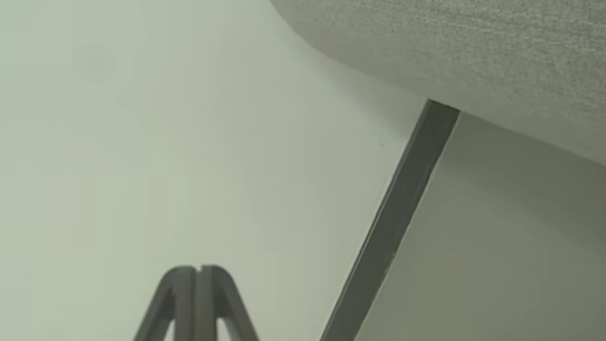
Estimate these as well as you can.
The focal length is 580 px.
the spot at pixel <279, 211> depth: 67.9 centimeters.
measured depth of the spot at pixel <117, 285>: 63.5 centimeters.
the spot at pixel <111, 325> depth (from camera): 65.0 centimeters.
